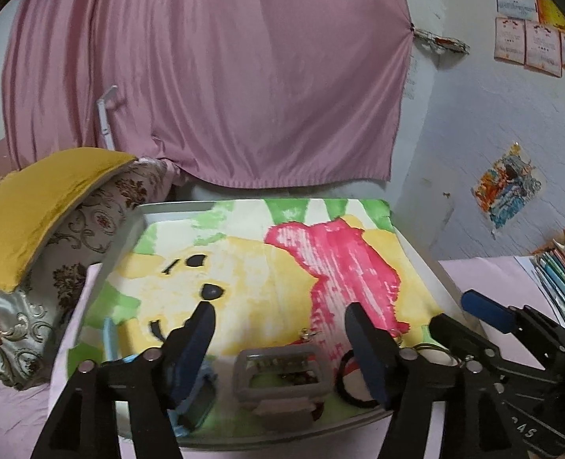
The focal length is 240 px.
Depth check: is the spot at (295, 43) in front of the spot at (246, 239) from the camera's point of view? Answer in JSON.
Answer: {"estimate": false}
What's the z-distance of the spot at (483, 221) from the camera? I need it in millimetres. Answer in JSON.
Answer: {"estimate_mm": 846}
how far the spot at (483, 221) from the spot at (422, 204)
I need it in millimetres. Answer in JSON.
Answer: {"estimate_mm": 471}
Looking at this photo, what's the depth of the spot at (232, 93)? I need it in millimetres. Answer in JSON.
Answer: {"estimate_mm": 999}
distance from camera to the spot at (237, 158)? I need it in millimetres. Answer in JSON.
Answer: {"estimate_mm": 1220}
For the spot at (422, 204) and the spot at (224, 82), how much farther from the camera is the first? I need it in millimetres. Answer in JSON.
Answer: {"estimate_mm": 333}
